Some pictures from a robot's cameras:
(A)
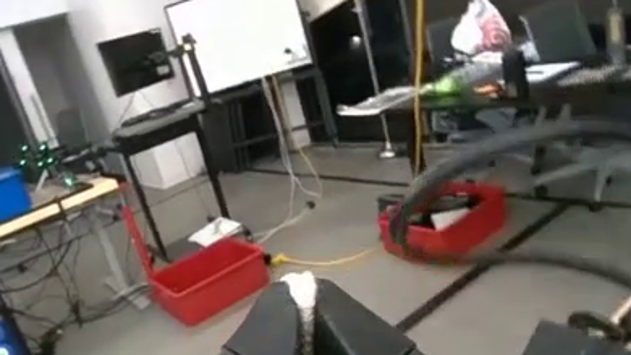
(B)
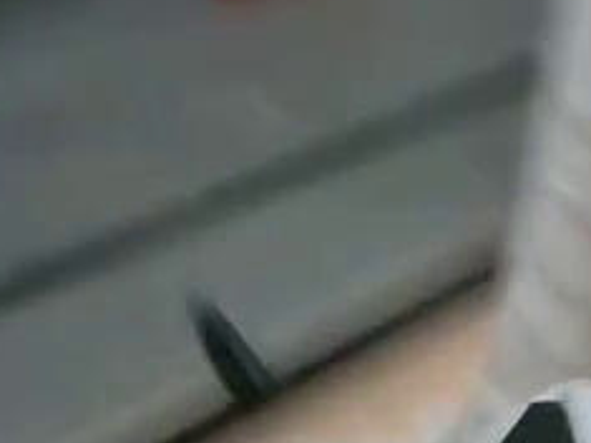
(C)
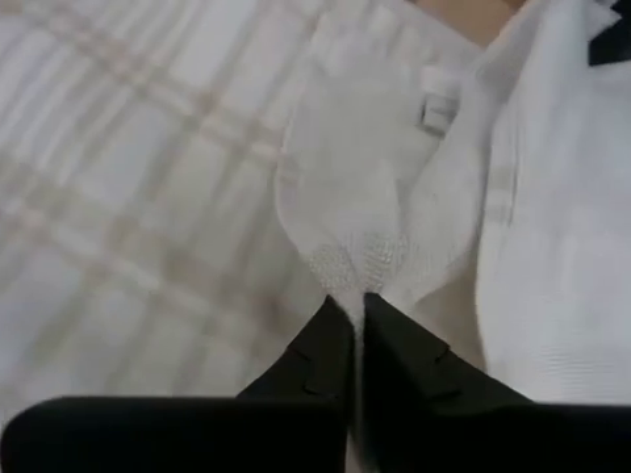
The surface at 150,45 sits 0.18 metres from the camera.
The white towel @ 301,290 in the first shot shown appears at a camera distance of 0.10 metres.
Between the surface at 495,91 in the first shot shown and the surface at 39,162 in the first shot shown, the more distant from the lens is the surface at 39,162 in the first shot shown.
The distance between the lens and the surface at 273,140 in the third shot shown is 0.19 metres.
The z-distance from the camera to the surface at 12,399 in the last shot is 0.13 metres.
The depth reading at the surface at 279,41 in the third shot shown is 0.21 metres.
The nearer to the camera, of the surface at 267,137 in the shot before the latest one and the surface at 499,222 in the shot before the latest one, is the surface at 499,222 in the shot before the latest one.
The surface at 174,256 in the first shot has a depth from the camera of 3.35 metres.
